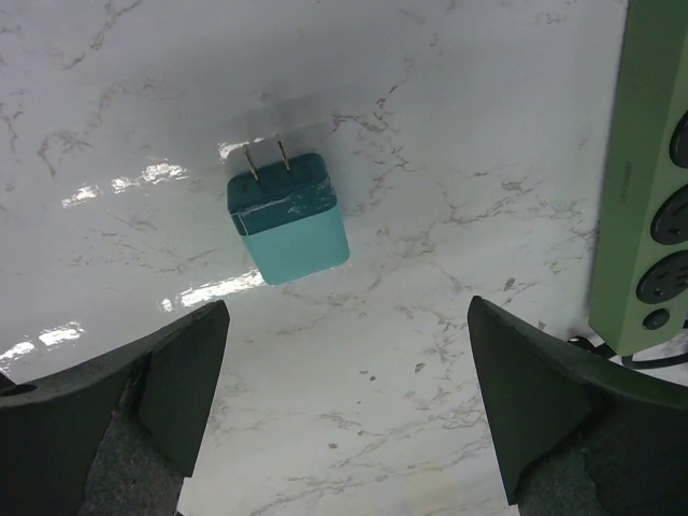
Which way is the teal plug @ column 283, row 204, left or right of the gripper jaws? left
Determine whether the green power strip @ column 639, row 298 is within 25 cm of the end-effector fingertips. Yes.
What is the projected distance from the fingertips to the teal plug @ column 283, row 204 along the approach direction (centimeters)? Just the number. 3.6
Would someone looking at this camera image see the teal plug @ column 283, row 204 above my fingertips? Yes.
